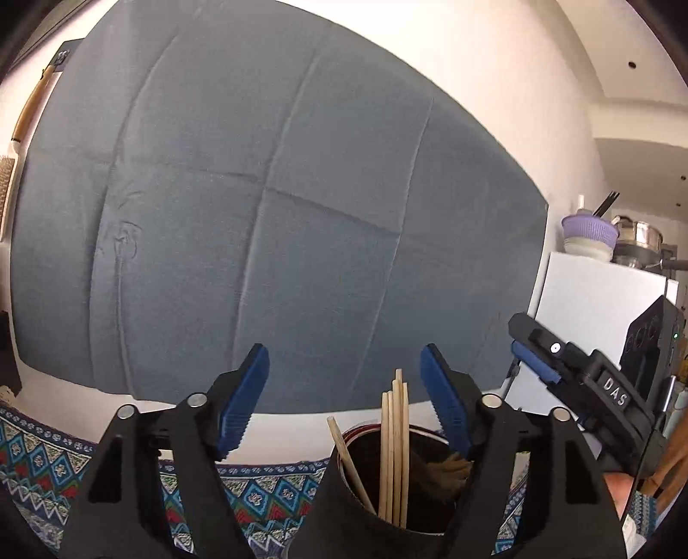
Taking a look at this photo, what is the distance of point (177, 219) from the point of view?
9.77 inches

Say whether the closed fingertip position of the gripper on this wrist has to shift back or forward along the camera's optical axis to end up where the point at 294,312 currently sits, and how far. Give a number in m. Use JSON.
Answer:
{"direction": "forward", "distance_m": 0.204}

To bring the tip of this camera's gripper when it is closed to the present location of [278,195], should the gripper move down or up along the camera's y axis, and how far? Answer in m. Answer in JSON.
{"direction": "up", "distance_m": 0.135}

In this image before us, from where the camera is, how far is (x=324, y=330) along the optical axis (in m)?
0.359

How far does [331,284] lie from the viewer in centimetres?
34.9

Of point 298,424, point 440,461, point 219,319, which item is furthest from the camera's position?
point 298,424

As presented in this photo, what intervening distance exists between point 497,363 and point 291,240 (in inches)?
26.03

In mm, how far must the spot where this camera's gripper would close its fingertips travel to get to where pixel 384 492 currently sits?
114

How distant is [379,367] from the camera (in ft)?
1.382

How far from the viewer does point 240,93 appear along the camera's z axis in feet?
0.803

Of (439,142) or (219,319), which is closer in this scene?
(219,319)

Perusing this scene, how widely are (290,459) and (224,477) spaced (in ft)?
0.503

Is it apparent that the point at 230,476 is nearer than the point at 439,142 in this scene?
Yes

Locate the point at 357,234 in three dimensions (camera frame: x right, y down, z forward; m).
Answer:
(0.019, -0.062, 0.351)

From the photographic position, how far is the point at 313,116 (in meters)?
0.293

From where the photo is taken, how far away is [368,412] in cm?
43.7

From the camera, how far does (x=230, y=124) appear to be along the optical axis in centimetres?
25.0

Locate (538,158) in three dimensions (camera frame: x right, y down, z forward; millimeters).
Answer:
(589, -366, 574)

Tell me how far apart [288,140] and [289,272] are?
6.49 inches

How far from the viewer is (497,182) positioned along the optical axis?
48.5 centimetres

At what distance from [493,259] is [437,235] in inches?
7.98

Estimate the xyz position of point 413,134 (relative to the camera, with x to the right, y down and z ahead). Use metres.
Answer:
(0.112, -0.231, 0.364)

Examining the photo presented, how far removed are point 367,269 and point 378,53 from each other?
1.165 feet

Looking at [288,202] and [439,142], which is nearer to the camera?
[288,202]

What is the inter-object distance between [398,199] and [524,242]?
1.510 feet

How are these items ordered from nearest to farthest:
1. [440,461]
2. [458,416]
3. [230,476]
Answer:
1. [458,416]
2. [440,461]
3. [230,476]

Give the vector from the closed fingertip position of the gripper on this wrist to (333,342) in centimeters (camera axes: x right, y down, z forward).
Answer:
(-1.2, 5.4, 24.0)
